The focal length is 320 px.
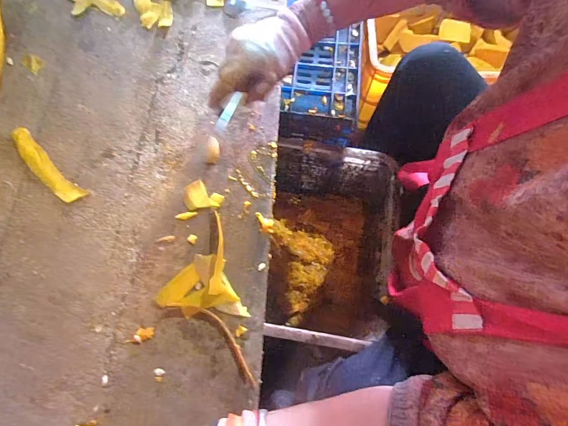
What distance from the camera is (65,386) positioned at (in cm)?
37.8

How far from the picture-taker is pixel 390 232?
588 millimetres

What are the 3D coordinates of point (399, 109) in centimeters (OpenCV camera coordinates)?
(22.7, -20.5, 65.0)

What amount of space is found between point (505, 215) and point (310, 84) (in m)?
0.47

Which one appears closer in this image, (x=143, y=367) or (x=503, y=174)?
(x=503, y=174)

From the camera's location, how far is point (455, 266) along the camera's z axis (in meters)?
0.25

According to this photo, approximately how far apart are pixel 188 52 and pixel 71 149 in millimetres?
242

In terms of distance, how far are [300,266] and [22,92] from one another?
59.5 centimetres

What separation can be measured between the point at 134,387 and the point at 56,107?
42.7 centimetres

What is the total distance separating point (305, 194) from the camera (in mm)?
809

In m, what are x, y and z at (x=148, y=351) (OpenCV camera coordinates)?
(-0.168, 0.172, 0.392)

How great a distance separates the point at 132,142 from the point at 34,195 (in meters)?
0.15

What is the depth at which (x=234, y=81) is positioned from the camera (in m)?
0.39

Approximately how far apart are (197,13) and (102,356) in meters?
0.56

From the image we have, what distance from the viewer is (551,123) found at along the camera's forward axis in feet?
0.66

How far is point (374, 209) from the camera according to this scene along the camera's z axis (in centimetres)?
68.7

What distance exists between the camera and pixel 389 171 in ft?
2.08

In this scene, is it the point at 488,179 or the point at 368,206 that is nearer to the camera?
the point at 488,179

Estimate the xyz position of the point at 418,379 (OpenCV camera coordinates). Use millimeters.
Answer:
(138, 171, 331)

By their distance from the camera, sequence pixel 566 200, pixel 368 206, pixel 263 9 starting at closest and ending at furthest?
pixel 566 200 < pixel 263 9 < pixel 368 206

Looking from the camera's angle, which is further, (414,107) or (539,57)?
(414,107)

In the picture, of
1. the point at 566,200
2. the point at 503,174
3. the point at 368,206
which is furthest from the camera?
the point at 368,206

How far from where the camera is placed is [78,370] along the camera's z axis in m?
0.38
